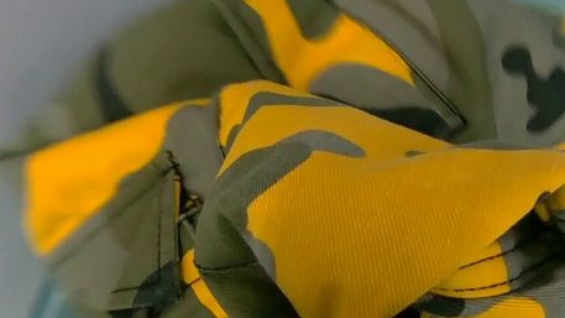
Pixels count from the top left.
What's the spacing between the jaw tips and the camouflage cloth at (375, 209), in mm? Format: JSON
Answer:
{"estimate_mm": 56}
